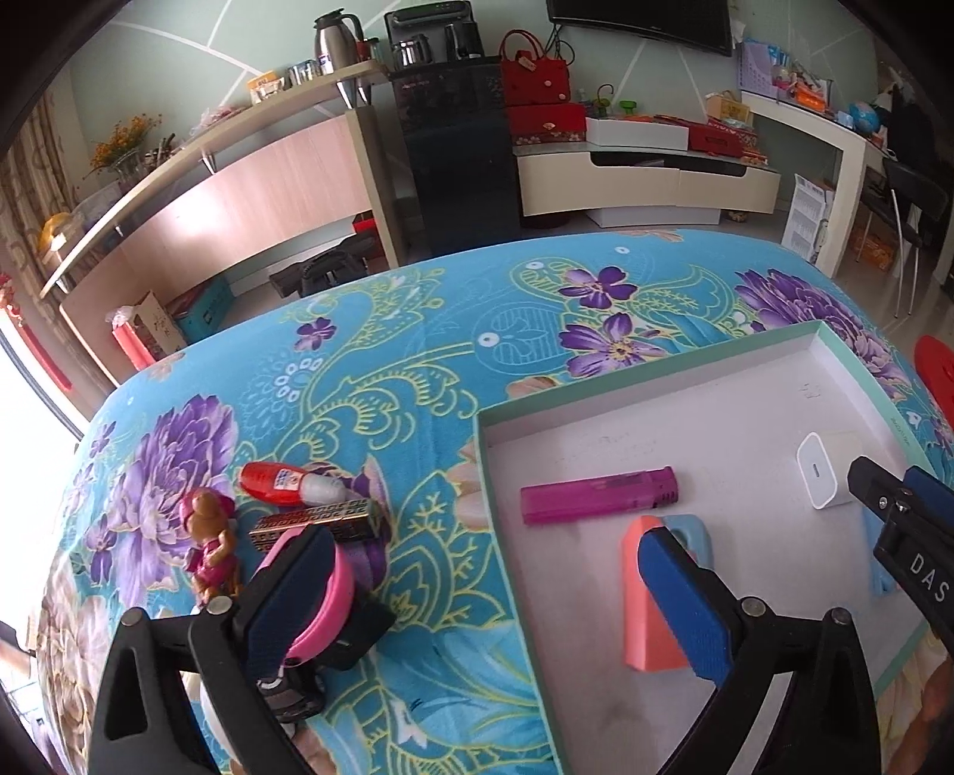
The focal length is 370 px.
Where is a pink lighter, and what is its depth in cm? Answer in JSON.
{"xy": [599, 494], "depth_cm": 16.9}
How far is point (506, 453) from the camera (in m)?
0.202
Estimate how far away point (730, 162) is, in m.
0.976
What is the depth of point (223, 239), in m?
1.034
